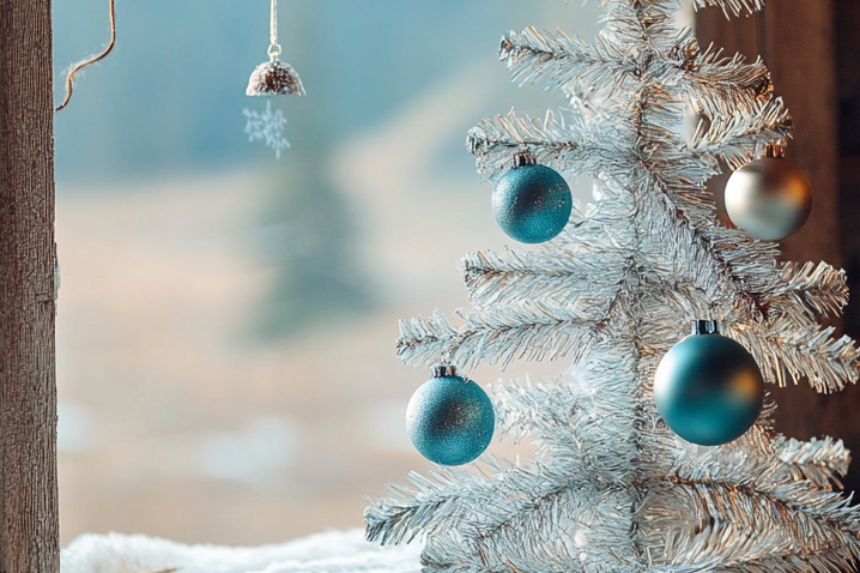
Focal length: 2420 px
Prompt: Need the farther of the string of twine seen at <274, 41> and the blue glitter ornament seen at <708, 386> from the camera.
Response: That would be the string of twine.

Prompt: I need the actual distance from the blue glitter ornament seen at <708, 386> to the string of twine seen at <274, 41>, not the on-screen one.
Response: Straight line: 1.2 feet.

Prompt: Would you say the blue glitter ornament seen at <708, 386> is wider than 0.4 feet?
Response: no

